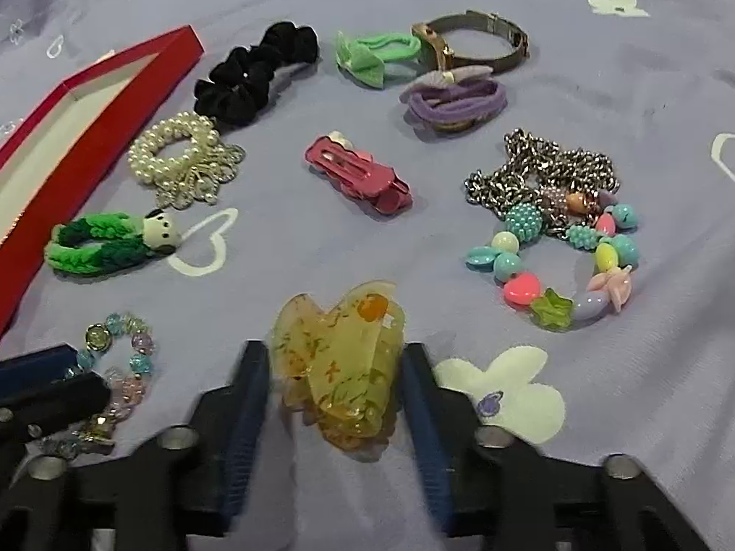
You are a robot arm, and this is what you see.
Would it be false to say the pink clip is to the left of the black scrunchie from the camera's view? Yes.
If you extend the line from the pink clip through the black scrunchie beyond the black scrunchie, does it keep heading left or right horizontally? Left.
